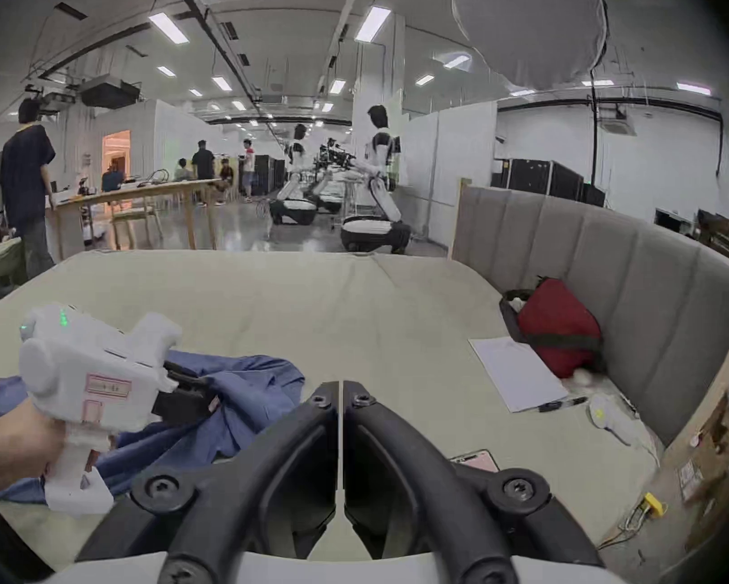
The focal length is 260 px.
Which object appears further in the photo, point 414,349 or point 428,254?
point 428,254

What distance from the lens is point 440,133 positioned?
2.760 m

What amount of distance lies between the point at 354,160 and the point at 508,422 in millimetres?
2257

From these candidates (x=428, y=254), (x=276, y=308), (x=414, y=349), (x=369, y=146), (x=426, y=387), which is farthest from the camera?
(x=428, y=254)

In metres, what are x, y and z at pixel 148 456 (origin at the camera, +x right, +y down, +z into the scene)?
(-0.269, 0.220, 0.202)

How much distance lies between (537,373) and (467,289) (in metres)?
0.404

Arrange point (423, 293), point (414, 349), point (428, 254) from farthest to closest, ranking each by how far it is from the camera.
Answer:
point (428, 254) → point (423, 293) → point (414, 349)

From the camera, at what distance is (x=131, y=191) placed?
1227 mm

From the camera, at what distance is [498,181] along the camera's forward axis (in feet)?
12.837

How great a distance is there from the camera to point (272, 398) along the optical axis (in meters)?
0.310

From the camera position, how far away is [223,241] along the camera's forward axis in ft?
9.185

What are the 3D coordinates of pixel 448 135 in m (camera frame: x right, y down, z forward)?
(1.065, -1.874, 2.629)

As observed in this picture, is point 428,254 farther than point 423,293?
Yes

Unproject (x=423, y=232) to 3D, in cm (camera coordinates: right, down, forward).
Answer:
(82.8, -81.7, 341.9)

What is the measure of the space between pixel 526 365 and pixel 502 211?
555 millimetres

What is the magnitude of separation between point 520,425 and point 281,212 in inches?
146.50

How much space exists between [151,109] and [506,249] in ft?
26.099

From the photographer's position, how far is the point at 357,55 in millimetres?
4331

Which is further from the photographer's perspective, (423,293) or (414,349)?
(423,293)

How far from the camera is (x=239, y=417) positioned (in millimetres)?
281

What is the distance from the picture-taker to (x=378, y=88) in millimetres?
4584

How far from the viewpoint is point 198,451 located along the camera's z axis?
0.240 m

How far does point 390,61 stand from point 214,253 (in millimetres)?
6245
